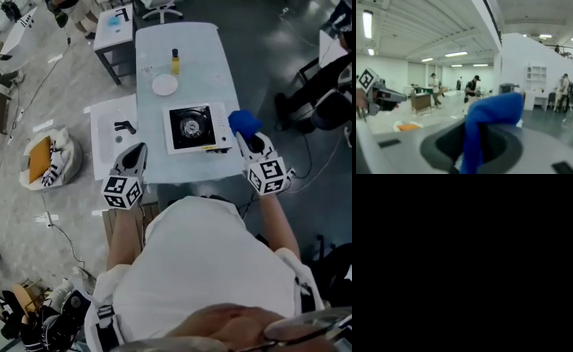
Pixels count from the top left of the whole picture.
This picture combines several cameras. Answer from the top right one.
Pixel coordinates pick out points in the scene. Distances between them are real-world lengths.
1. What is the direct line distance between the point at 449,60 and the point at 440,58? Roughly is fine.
~0.7 meters
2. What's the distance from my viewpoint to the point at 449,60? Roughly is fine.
~5.1 meters
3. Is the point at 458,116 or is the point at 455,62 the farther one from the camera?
The point at 455,62
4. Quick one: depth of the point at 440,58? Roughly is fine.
~5.1 meters
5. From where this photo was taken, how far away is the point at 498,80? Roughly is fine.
~2.9 meters
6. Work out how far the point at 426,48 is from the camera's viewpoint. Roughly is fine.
~2.9 meters
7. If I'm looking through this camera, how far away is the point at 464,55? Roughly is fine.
~4.1 meters
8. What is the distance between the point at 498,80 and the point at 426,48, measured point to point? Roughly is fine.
~3.3 meters
